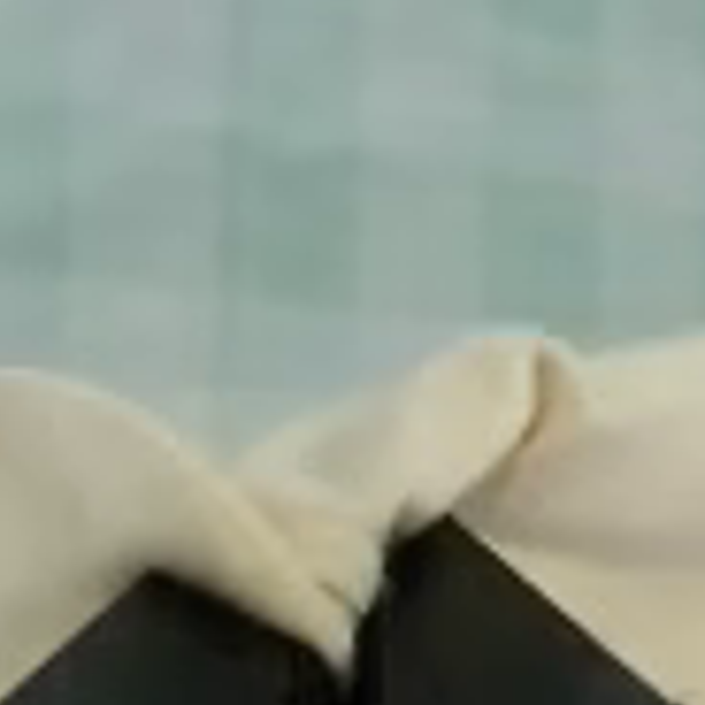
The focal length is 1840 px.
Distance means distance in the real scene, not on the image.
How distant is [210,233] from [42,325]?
50 millimetres

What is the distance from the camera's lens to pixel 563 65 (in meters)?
0.50

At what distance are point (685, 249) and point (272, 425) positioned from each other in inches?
5.75

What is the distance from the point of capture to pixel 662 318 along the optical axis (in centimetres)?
51.4

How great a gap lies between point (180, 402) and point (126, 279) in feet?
0.10

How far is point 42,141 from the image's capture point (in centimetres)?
42.0

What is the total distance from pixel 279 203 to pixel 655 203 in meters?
0.12

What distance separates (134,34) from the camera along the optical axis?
0.43 metres

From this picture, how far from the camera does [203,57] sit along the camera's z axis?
445 mm

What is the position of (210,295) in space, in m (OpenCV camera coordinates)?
(-0.034, -0.014, 0.439)

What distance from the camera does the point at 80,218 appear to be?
423 millimetres

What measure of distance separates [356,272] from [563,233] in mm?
68

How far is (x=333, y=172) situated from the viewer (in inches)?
18.17

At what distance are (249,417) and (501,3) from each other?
0.14 m

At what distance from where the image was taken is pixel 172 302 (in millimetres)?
433

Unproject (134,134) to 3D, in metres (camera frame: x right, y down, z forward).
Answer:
(-0.051, -0.052, 0.432)

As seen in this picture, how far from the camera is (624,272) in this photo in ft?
1.67

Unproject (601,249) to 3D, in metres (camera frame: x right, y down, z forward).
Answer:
(0.068, -0.028, 0.505)
